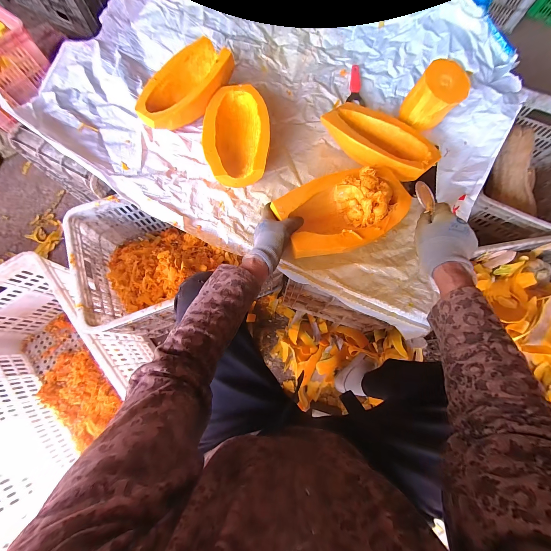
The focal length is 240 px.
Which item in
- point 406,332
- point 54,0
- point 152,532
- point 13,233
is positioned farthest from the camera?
point 54,0

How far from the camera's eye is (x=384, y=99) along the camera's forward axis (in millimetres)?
660

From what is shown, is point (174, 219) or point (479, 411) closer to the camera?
point (479, 411)

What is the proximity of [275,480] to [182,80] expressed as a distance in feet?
2.787

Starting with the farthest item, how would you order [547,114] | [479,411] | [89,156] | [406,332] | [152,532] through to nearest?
1. [547,114]
2. [89,156]
3. [406,332]
4. [479,411]
5. [152,532]

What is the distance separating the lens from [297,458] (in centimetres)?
27.7

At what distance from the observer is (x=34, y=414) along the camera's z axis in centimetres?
66.8

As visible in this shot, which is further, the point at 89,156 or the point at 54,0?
the point at 54,0

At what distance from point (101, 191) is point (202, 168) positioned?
0.947 ft

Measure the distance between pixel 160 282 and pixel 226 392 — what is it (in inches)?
16.24

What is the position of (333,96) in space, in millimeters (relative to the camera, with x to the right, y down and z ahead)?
(164, -502, 662)

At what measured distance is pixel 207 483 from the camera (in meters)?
0.209

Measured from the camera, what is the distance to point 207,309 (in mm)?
349

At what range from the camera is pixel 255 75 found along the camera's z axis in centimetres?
67.4

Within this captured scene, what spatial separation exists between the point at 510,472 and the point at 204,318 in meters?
0.350

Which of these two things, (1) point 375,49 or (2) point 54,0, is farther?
(2) point 54,0

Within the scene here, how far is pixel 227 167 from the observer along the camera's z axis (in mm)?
546

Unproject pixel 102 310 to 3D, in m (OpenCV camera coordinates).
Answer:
(-0.450, 0.092, 0.614)

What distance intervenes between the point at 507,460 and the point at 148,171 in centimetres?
77.3

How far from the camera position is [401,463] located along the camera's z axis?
392 mm

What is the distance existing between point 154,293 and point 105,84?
1.943ft

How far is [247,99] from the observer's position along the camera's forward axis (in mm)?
579

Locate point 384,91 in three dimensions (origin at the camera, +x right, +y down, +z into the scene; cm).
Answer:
(31.0, -52.5, 67.1)
